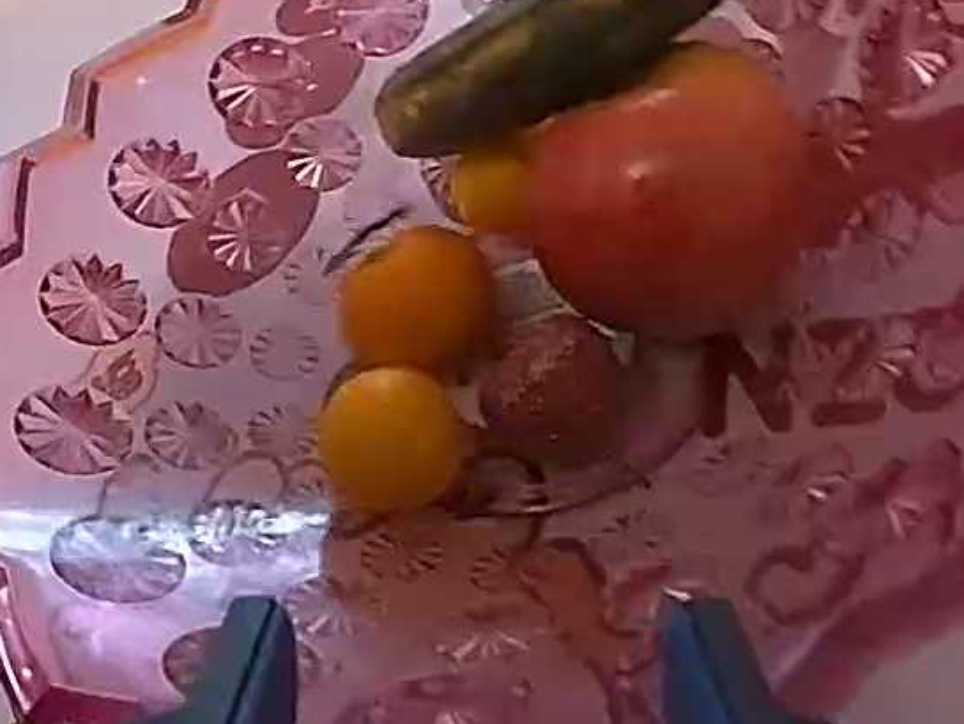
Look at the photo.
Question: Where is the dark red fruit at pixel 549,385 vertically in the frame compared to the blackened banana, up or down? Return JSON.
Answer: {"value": "down"}

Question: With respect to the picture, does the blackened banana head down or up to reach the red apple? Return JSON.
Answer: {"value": "down"}

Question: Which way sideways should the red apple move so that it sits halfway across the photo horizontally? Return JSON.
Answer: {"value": "left"}

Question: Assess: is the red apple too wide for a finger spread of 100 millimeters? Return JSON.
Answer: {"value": false}

